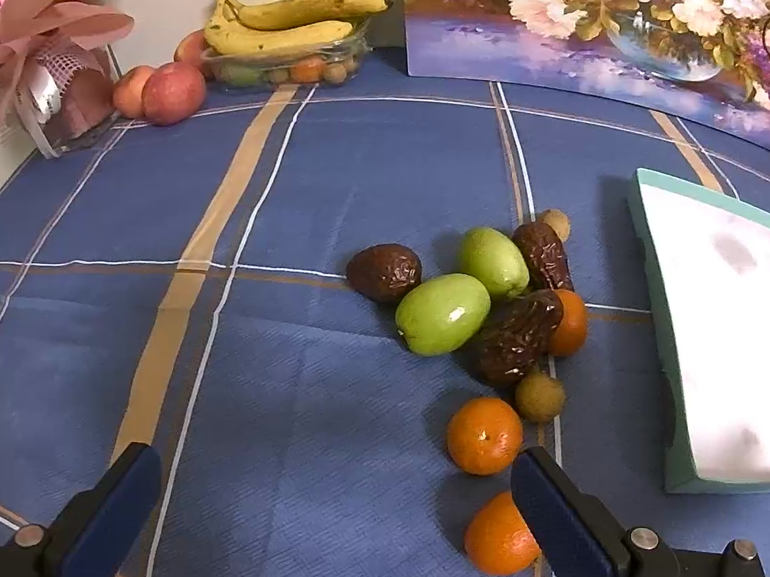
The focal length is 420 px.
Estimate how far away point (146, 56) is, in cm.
46.9
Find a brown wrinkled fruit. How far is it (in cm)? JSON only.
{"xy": [385, 272], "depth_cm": 22.5}
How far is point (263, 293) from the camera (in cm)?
26.0
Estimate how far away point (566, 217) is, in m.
0.240
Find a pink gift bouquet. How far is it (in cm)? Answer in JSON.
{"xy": [23, 44], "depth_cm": 24.4}
